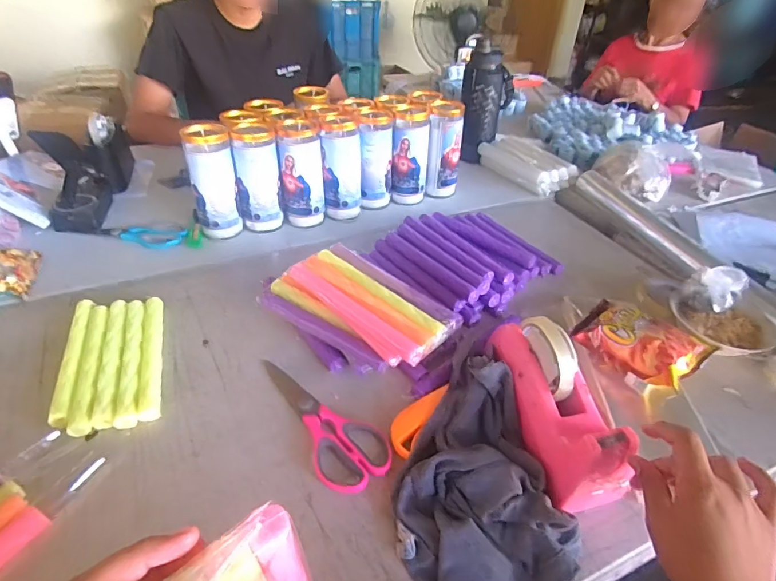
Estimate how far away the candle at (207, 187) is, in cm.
76.6
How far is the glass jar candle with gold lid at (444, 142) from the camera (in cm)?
91.4
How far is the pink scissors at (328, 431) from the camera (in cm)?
50.4
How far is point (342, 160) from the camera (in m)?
0.81
